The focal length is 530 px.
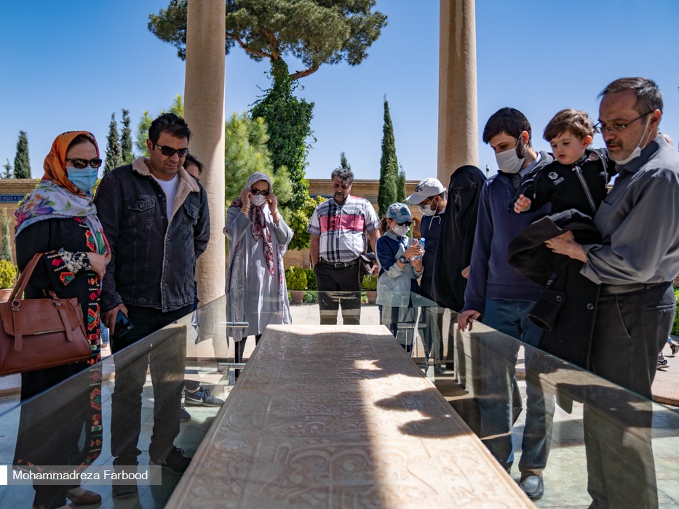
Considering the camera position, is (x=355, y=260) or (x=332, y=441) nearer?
(x=332, y=441)

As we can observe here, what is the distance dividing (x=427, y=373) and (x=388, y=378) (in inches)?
19.1

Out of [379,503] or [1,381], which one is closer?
[379,503]

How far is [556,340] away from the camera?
2.05 metres

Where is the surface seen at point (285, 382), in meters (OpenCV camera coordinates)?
(-0.23, 0.54, 2.22)

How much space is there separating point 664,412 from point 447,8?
540cm

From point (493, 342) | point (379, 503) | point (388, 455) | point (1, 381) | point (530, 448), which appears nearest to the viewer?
point (379, 503)

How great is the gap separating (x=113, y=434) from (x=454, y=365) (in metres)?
1.54

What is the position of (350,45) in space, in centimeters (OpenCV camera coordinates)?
(40, -776, 1965)

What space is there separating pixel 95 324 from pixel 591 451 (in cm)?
204

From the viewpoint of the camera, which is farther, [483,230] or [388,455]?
[483,230]

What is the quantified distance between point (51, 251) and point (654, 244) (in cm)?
232

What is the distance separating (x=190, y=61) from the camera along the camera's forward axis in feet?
17.4

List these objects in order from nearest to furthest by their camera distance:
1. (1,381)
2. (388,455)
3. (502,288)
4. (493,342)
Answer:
(388,455) → (493,342) → (502,288) → (1,381)

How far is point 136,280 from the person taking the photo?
2.72m

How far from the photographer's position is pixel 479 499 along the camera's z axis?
1.24 meters

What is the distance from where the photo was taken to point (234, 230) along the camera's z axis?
4.10m

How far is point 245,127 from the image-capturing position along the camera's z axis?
1320 centimetres

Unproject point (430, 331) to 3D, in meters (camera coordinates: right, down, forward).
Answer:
(0.52, 0.44, 3.05)

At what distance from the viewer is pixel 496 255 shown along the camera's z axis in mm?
2656

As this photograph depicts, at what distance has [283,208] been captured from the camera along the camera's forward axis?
1555cm

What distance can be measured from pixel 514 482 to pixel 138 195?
2.25 m

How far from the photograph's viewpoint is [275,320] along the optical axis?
166 inches
